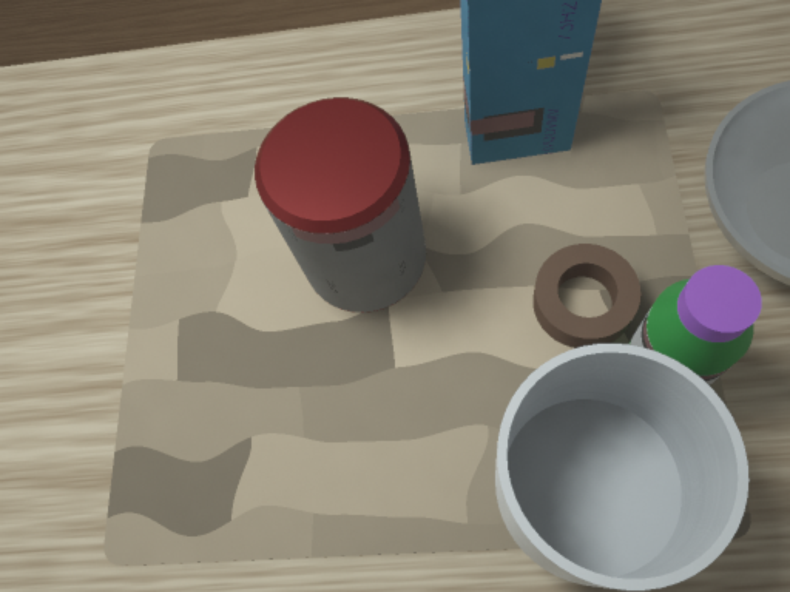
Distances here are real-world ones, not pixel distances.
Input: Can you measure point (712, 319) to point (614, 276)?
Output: 9.9 centimetres
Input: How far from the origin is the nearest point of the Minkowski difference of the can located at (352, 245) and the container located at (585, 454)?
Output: 9.4 centimetres
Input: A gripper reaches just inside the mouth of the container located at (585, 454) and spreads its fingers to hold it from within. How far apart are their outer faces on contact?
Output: 9.0 centimetres
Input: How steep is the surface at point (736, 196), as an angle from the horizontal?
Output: 35°
